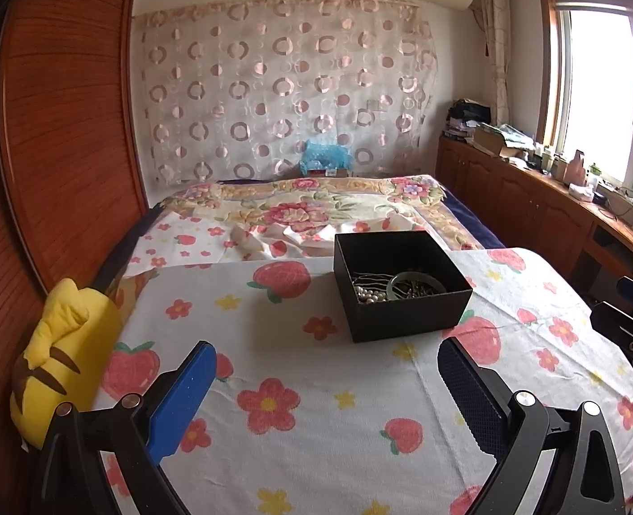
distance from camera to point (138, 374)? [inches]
8.9in.

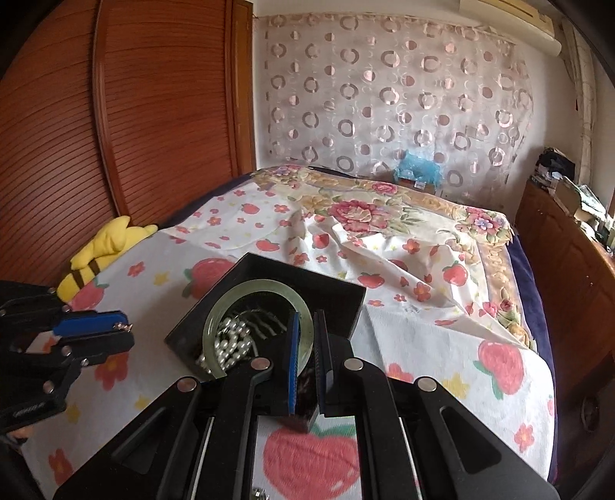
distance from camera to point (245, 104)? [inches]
69.1in.

